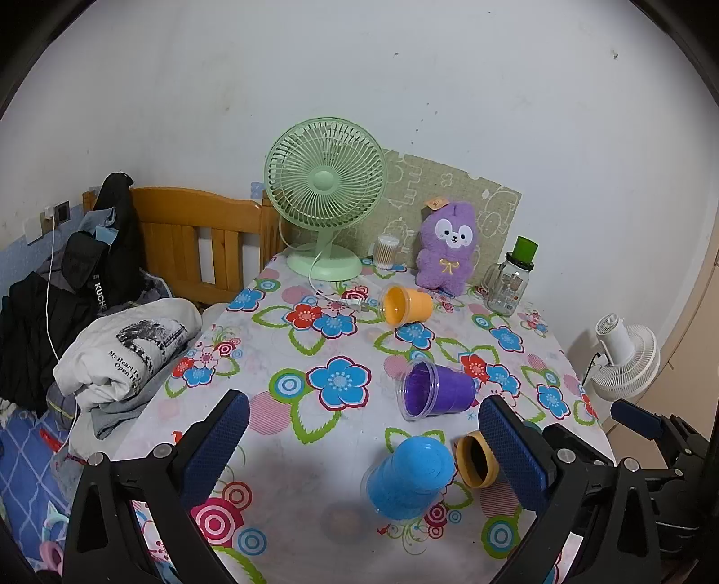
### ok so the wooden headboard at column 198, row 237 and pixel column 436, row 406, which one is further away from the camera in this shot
wooden headboard at column 198, row 237

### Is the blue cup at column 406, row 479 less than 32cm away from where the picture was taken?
yes

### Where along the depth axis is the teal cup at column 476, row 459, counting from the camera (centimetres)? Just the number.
27.2

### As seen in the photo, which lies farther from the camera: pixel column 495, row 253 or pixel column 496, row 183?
pixel column 495, row 253

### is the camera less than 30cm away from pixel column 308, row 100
no

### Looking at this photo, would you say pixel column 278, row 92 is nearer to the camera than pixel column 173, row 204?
yes

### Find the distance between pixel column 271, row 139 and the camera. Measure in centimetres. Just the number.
56.7

